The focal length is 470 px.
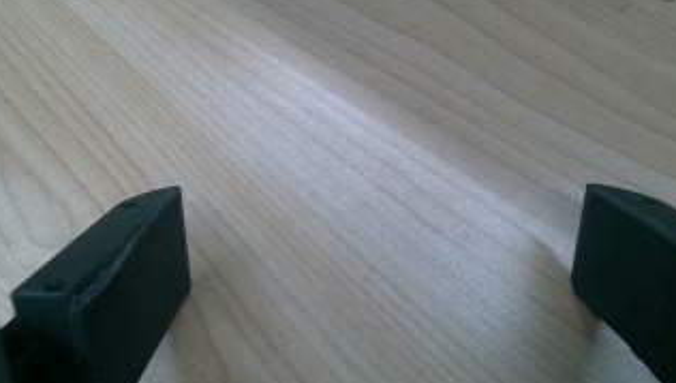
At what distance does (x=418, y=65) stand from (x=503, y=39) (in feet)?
0.12

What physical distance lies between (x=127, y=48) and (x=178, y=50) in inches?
0.75

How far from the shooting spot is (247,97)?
159 millimetres

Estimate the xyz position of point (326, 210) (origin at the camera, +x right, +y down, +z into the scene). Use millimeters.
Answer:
(-3, 6, 139)

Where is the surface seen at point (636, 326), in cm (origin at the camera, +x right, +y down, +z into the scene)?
(5.3, 2.4, 8.4)

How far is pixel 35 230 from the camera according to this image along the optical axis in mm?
134

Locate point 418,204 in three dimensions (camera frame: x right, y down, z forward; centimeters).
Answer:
(2.4, 0.4, 14.1)

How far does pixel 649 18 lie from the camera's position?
0.598 ft

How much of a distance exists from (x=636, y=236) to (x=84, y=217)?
0.14 m

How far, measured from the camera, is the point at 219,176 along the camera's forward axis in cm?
14.4

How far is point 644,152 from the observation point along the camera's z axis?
15.2cm

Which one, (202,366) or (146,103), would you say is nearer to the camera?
(202,366)

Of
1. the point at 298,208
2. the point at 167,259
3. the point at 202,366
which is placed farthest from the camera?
the point at 298,208

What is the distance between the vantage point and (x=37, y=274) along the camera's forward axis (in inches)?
2.49

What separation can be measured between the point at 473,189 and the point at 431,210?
1.6cm

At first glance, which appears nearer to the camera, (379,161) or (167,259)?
(167,259)

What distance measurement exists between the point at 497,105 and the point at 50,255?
14.7 cm

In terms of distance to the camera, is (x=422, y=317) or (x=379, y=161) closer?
(x=422, y=317)

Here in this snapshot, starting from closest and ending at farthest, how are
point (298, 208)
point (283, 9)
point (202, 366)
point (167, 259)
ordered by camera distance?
1. point (167, 259)
2. point (202, 366)
3. point (298, 208)
4. point (283, 9)

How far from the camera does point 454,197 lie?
0.14m

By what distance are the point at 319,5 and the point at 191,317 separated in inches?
4.93

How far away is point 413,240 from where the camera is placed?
0.444 ft

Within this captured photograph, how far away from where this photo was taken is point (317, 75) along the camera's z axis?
16.4 cm
